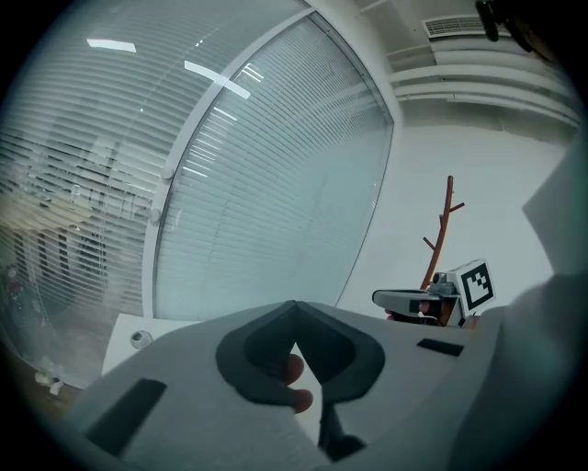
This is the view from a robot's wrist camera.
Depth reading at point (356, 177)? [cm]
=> around 73.5 cm
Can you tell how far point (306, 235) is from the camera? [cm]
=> around 61.1 cm
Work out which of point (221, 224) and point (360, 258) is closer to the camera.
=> point (221, 224)
